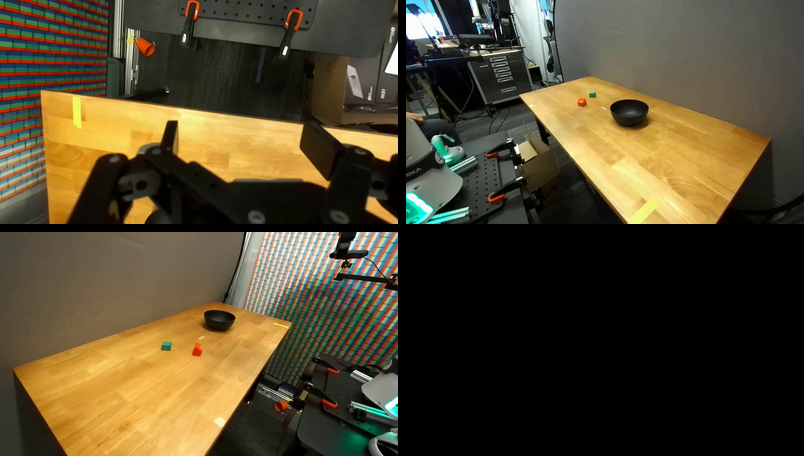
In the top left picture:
In the comparison between the spot at (291, 180) and the worktop @ (236, 140), the closer to the camera is the spot at (291, 180).
In this image, the depth of the black bench @ (352, 33) is roughly 18.7 inches.
Relative to the camera, the cardboard box @ (329, 83) sits at a depth of 32.6 inches.
As far as I can tell, the spot at (295, 133) is 20.8 inches from the camera.
From the viewpoint of this photo, the orange cup @ (146, 48) is 50.8 inches away.
